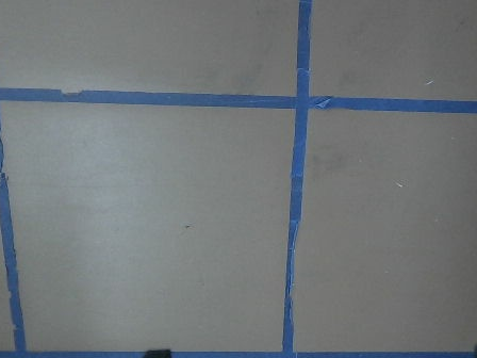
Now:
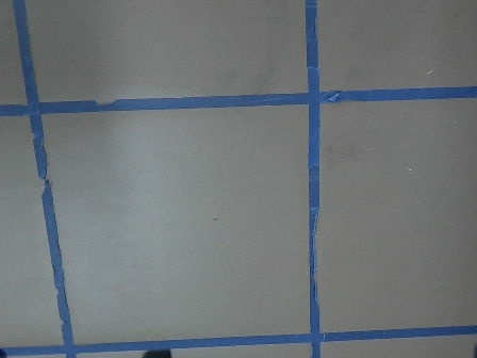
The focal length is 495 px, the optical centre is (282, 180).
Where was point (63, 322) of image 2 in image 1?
[15, 326]
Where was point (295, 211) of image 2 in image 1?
[274, 223]
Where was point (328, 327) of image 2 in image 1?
[301, 346]
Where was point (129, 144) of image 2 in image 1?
[96, 140]
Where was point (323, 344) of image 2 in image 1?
out of view
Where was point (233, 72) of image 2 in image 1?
[215, 69]
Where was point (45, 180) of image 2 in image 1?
[0, 174]
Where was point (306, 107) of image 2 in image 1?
[292, 111]
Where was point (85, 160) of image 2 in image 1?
[46, 154]
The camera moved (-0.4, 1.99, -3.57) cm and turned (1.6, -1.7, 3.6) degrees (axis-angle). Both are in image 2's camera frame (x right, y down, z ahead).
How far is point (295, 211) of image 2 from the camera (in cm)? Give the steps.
Match in image 1: (274, 223)
Lens distortion: small
With the camera's turn undone = (274, 223) rotated by (-1.6, 1.7, -3.6) degrees = (292, 237)
Disparity in y = 237 - 211 = 26 px
Pixels from centre = 237 - 180 = 57 px
Depth = (focal length * move down - pixels from centre * move ahead) / disparity = (495 * 1.99 - 57 * (-3.57)) / 26 = (985.05 - (-203.49)) / 26 = 1188.54 / 26 = 45.7 cm
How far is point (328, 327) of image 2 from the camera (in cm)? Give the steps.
Match in image 1: (301, 346)
Lens distortion: small
With the camera's turn undone = (301, 346) rotated by (-1.6, 1.7, -3.6) degrees = (327, 360)
Disparity in y = 360 - 327 = 33 px
Pixels from centre = 360 - 180 = 180 px
Depth = (focal length * move down - pixels from centre * move ahead) / disparity = (495 * 1.99 - 180 * (-3.57)) / 33 = (985.05 - (-642.6)) / 33 = 1627.65 / 33 = 49.3 cm
